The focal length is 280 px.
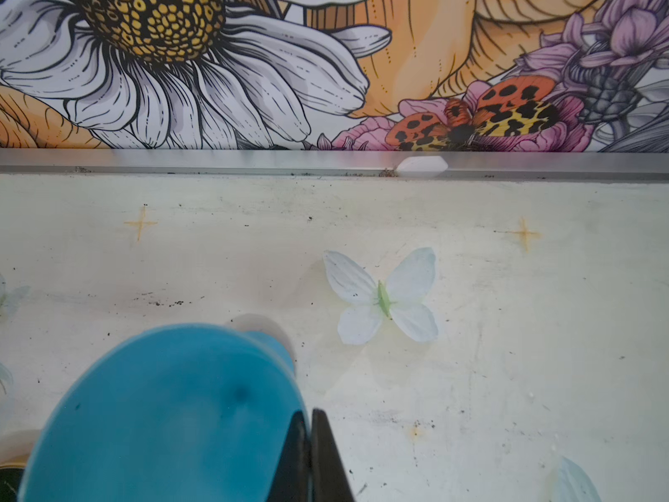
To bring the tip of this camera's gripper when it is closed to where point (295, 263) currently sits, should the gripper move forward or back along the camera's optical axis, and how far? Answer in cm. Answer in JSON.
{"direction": "forward", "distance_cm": 17.7}

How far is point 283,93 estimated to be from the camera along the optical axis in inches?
9.92

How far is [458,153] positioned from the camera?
1.060ft

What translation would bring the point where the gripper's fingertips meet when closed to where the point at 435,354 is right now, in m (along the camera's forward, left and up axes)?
(0.160, -0.097, -0.030)

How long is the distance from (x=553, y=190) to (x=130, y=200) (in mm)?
427

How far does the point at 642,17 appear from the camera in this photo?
0.680 feet

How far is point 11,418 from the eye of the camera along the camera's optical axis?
0.217 meters

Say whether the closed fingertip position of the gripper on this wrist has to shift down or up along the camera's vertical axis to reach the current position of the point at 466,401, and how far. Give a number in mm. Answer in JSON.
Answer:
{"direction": "down", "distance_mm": 64}

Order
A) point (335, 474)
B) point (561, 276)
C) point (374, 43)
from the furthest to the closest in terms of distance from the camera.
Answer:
point (561, 276) → point (374, 43) → point (335, 474)

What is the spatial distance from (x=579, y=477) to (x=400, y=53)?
1.098ft

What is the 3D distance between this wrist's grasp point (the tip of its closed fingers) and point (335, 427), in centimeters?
16.3

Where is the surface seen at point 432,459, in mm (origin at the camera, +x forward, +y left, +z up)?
(228, -78, -158)

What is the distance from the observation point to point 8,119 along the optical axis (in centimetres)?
27.4

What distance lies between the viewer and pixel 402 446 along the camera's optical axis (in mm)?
229

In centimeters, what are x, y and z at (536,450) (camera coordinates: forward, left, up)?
(23.4, -16.1, -15.0)

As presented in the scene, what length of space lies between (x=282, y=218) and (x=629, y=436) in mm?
336

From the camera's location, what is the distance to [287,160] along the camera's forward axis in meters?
0.313

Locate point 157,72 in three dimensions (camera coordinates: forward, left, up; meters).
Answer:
(0.228, 0.149, 0.139)

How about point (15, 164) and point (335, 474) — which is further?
point (15, 164)

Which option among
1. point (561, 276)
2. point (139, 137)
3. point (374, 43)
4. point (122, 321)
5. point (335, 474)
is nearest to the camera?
point (335, 474)

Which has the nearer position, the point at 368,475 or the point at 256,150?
the point at 368,475

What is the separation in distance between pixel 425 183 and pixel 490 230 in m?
0.074

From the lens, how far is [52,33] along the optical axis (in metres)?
0.196

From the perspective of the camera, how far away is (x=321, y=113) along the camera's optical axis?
274 millimetres

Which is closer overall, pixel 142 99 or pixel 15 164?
pixel 142 99

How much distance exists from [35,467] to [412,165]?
0.322m
